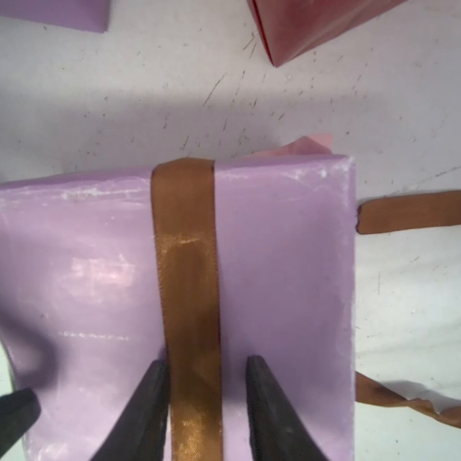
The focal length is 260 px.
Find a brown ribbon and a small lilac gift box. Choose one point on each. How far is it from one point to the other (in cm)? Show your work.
Brown ribbon: pixel (182, 181), depth ≈ 8.1 cm
Small lilac gift box: pixel (62, 232), depth ≈ 8.5 cm
Difference across the image ≈ 4.3 cm
Depth difference = 8.5 − 8.1 = 0.4 cm
Total distance = √(difference across the image² + depth difference²) = √(4.3² + 0.4²) = 4.3 cm
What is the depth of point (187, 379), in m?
0.091
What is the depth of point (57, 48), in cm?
15.2
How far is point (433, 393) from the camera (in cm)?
18.1
